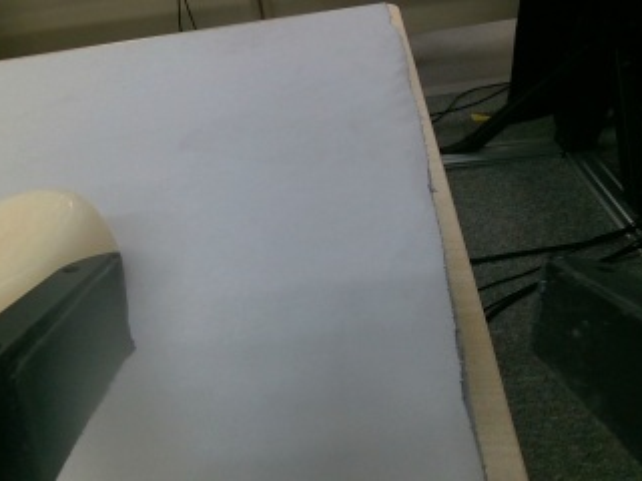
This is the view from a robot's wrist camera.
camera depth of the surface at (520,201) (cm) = 129.6
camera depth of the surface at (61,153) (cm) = 26.6
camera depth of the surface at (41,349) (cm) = 6.2
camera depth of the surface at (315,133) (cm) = 24.3
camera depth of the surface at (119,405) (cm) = 13.4
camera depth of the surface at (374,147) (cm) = 22.6
